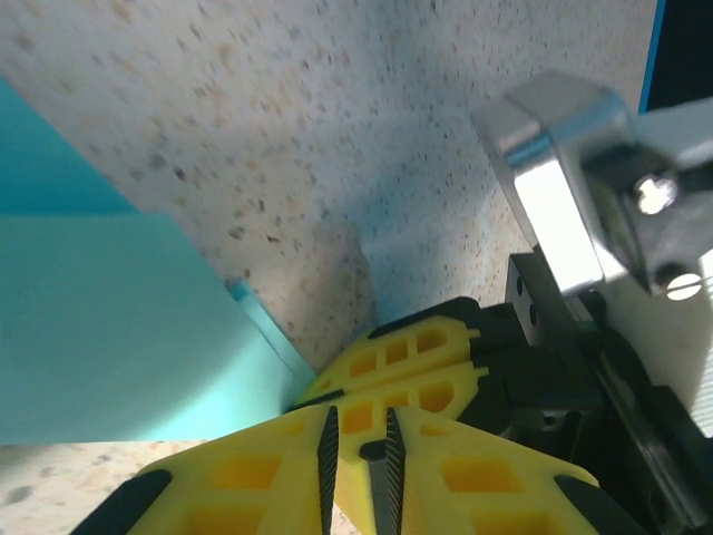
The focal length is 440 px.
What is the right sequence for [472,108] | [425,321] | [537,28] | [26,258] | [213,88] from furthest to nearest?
[537,28]
[472,108]
[425,321]
[213,88]
[26,258]

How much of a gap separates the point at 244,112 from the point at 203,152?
0.050ft

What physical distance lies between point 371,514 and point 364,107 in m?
0.120

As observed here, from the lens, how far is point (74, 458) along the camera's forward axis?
9.3 centimetres

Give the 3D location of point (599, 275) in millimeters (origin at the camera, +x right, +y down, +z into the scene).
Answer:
(52, 2, 92)

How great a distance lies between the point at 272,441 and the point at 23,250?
5.7 cm

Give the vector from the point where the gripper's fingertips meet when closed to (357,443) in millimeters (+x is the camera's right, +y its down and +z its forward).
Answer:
(-1, 12, 20)

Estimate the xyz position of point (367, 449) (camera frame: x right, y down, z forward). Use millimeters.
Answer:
(3, 46, 110)

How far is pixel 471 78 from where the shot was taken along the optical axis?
18.5 centimetres

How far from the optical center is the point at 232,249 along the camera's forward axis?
113mm

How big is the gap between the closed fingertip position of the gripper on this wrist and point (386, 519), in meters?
0.042

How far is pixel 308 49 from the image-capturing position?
4.63 inches

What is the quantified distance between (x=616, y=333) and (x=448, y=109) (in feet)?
0.347

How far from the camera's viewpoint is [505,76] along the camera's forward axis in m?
0.207

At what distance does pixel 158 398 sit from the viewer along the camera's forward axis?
10.4 cm

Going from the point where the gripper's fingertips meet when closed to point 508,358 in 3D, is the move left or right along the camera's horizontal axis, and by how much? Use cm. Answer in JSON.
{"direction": "right", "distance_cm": 3.9}

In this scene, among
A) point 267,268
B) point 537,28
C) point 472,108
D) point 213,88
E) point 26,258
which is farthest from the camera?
point 537,28

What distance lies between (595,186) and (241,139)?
3.15 inches

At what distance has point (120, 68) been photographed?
8.5 cm

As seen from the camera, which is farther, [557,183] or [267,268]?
[267,268]

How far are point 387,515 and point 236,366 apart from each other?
57mm

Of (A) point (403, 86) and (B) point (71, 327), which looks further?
(A) point (403, 86)

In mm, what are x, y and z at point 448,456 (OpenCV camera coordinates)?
(15, 30, 69)

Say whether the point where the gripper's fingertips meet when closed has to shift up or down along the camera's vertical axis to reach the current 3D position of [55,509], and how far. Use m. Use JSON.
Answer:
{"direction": "down", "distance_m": 0.018}

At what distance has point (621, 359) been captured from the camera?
11.2cm

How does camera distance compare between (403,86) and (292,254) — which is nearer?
(292,254)

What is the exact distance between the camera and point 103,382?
0.306 ft
